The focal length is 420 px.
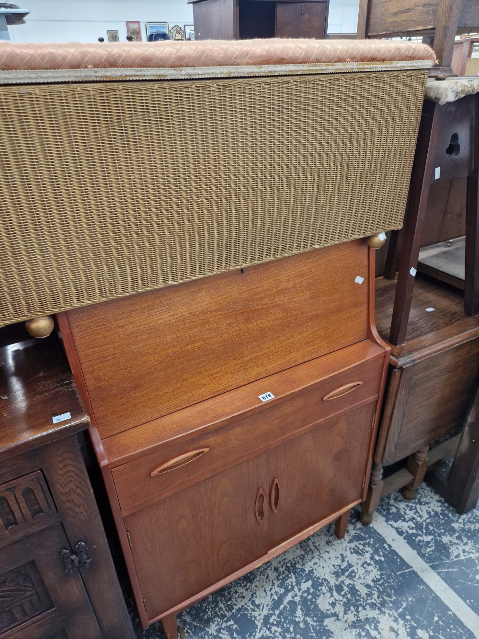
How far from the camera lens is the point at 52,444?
69cm

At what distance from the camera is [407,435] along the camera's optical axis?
1325 mm

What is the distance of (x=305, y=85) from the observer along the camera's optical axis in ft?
2.21

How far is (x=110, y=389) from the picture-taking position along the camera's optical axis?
0.78 meters

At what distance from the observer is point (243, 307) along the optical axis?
874 millimetres

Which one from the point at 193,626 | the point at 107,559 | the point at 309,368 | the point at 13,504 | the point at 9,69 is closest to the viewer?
the point at 9,69

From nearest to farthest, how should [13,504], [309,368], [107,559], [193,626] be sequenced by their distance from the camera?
1. [13,504]
2. [107,559]
3. [309,368]
4. [193,626]

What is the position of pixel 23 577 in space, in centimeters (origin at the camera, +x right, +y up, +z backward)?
(-40, -47, -77)

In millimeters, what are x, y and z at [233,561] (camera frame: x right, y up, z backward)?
(-15, -650, -1134)

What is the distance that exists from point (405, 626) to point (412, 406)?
0.61 meters

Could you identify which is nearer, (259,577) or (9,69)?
(9,69)

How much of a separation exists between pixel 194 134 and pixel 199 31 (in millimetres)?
2711

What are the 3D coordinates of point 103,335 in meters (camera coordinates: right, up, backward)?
(-0.24, -0.03, -0.74)

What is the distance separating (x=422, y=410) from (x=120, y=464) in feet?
3.08

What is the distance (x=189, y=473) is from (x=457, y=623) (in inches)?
36.7

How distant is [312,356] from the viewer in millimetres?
1032

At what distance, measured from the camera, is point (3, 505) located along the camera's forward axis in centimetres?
69

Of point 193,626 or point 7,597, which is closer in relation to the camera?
point 7,597

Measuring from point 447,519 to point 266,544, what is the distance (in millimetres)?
721

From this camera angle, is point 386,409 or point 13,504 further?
point 386,409

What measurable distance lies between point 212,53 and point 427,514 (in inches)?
61.8

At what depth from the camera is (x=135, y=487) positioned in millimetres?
843

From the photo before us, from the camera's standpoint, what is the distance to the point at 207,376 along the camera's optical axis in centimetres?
89
